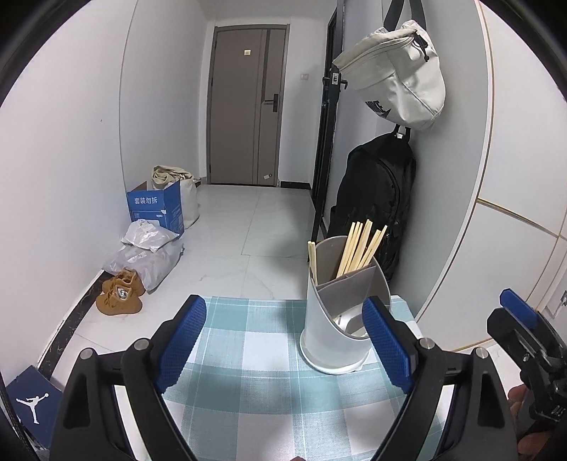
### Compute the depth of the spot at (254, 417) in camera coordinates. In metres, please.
Approx. 0.215 m.

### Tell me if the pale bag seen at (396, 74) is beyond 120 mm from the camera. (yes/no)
Yes.

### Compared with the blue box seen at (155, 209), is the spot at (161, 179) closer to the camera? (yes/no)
No.

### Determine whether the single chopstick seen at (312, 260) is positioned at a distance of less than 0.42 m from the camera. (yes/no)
Yes.

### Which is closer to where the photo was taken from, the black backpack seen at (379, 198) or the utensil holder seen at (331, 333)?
The utensil holder.

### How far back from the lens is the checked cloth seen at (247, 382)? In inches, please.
Approx. 10.3 in.

